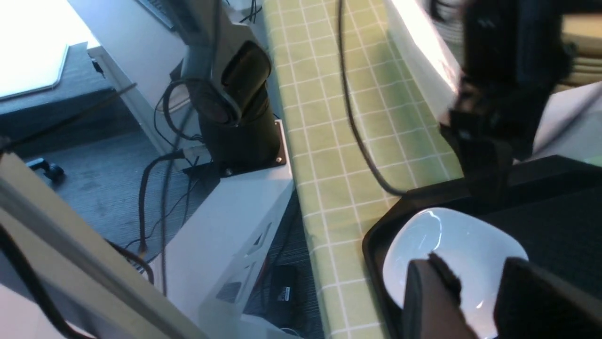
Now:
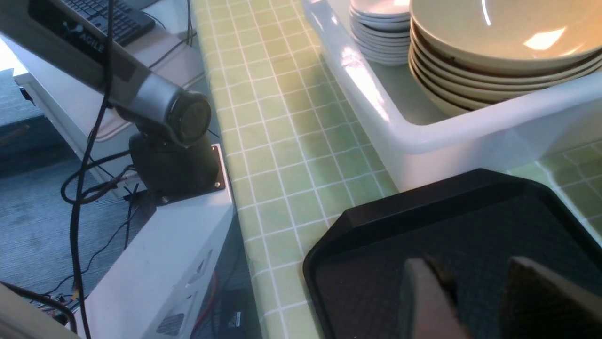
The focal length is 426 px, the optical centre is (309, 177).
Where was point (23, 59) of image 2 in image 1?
[95, 33]
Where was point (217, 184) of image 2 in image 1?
[278, 159]
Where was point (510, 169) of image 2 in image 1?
[589, 157]
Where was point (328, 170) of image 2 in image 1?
[391, 150]
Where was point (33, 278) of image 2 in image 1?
hidden
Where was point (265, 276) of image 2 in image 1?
[324, 251]
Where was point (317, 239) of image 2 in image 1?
[377, 219]
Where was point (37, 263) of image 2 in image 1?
[102, 227]
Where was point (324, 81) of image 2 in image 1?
[390, 59]
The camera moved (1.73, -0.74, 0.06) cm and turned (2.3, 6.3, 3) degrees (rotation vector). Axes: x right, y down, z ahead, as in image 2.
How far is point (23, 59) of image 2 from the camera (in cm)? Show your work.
Same point in image 1: (95, 33)
Lens distortion: small
Without the rotation = (95, 33) rotated by (-2.3, -6.3, -3) degrees = (28, 56)
Disparity in x = 28 - 23 = 5 px, too small to triangulate
Depth ≈ 122.7 cm
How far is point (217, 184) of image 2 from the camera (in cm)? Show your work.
Same point in image 1: (278, 159)
Lens distortion: small
Without the rotation = (278, 159) rotated by (-2.3, -6.3, -3) degrees = (230, 179)
Disparity in x = 230 - 217 = 13 px
Pixels from centre = 230 - 309 = -79 px
Depth = (focal length · move right - pixels from centre · move ahead) / disparity = (426 · 1.73 - (-79) · 0.06) / 13 = (736.98 - (-4.74)) / 13 = 741.72 / 13 = 57.1 cm
